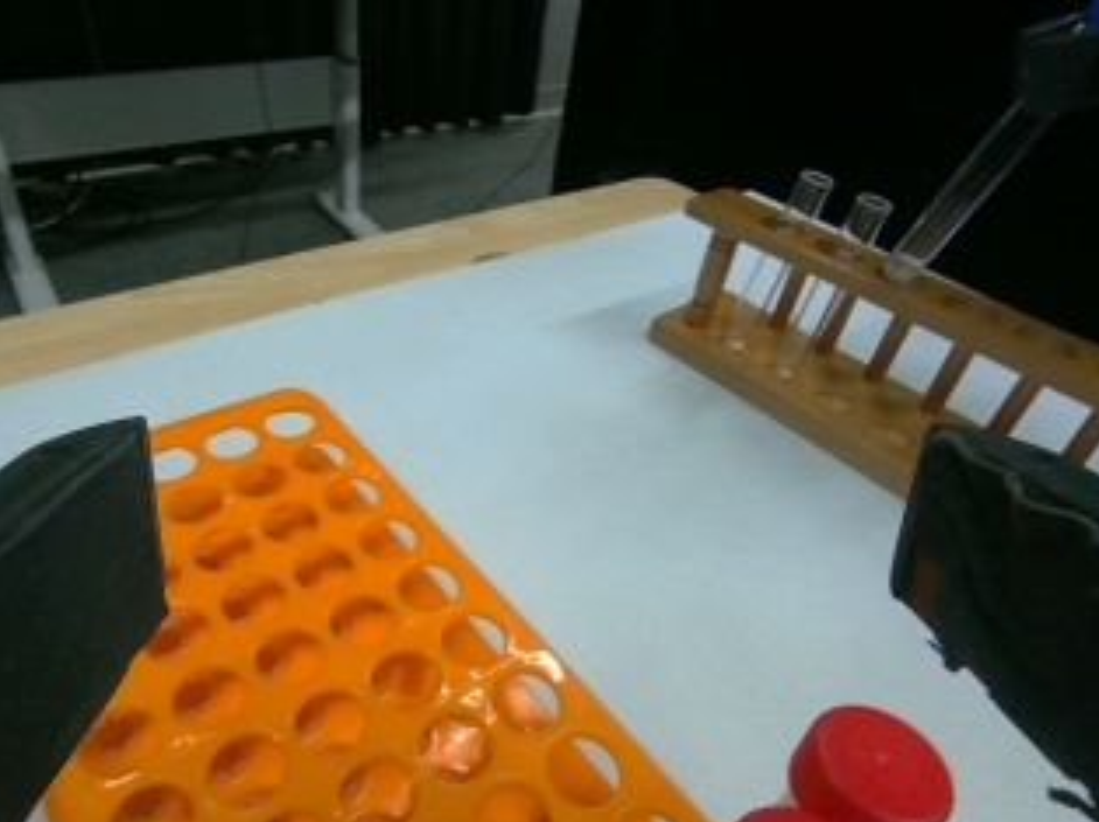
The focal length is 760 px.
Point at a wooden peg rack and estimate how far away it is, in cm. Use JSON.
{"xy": [838, 400], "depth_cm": 38.1}
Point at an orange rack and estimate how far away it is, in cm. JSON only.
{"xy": [348, 704], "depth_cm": 19.6}
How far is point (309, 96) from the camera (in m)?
1.75
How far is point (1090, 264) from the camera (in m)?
0.77
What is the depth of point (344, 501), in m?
0.26
